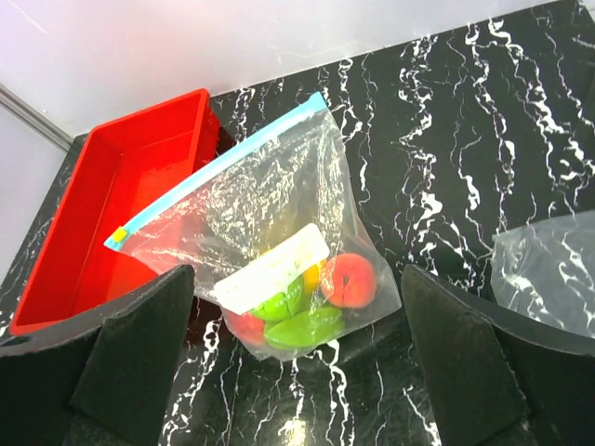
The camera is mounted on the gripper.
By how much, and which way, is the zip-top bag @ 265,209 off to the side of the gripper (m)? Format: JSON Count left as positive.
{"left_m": 0.034}
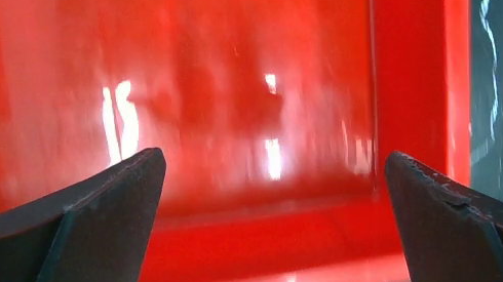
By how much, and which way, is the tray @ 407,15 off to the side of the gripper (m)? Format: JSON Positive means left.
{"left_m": -0.073}
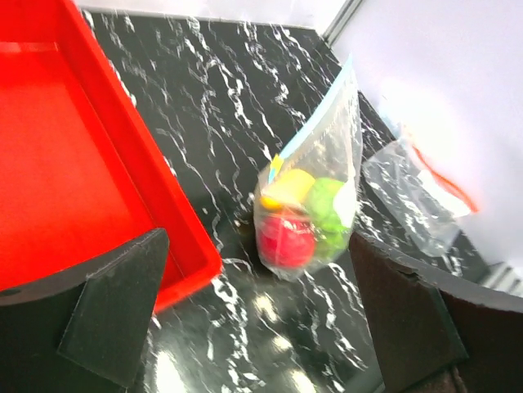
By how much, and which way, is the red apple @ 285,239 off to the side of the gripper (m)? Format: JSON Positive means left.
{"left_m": -0.029}
